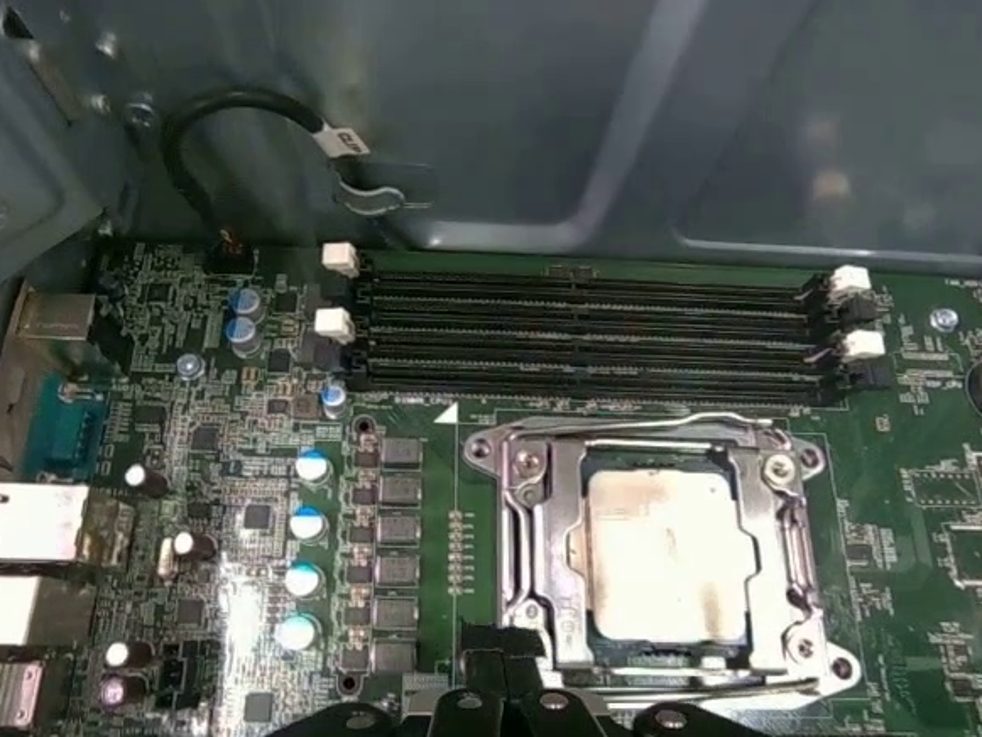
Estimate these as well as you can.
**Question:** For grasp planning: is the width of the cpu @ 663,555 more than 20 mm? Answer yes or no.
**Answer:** Yes

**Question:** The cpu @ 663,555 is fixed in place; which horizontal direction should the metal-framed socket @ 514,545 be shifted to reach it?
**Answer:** Right

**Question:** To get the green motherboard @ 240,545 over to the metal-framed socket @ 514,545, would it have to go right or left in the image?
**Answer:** Right

